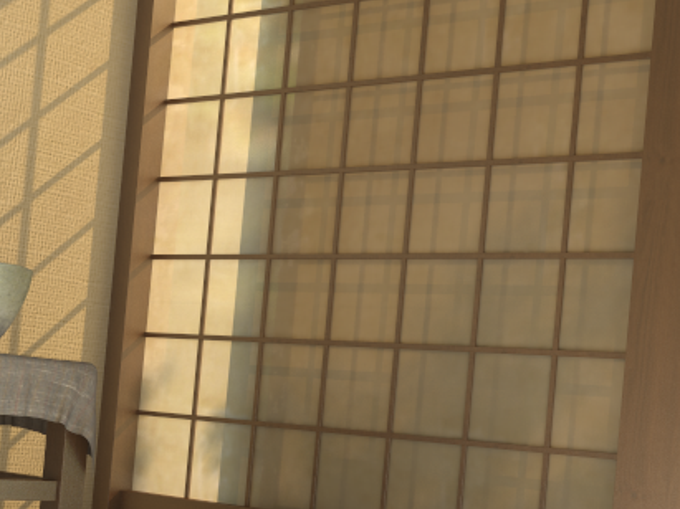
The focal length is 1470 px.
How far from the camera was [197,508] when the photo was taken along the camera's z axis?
4390 millimetres

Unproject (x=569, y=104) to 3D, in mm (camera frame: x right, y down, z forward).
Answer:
(592, -382, 3816)

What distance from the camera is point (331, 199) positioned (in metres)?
4.29

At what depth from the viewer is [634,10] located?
374cm

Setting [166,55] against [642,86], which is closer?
[642,86]

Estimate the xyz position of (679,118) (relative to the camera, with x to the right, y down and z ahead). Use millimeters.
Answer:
(804, -321, 3504)

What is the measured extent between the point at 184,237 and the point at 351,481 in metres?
1.03

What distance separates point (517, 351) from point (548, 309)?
0.14 m

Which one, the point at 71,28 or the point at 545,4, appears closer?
the point at 545,4

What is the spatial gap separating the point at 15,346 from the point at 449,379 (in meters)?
1.35

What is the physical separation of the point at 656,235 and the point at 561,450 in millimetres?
597

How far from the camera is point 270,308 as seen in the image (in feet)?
14.4

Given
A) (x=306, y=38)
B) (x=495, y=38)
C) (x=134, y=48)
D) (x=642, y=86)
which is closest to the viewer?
(x=642, y=86)

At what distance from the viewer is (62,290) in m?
4.55

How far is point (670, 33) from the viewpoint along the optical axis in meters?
3.55

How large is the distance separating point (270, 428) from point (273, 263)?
1.62ft

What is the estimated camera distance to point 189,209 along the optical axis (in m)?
4.66

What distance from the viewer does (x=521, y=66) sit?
12.9 feet

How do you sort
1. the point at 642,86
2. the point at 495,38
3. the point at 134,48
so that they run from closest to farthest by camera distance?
the point at 642,86, the point at 495,38, the point at 134,48

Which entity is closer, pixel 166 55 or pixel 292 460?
pixel 292 460

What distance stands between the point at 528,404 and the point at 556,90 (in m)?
0.82

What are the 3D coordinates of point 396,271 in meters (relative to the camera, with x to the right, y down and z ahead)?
(0.16, 0.05, 4.10)

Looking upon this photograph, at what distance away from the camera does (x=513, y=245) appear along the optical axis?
12.7 feet
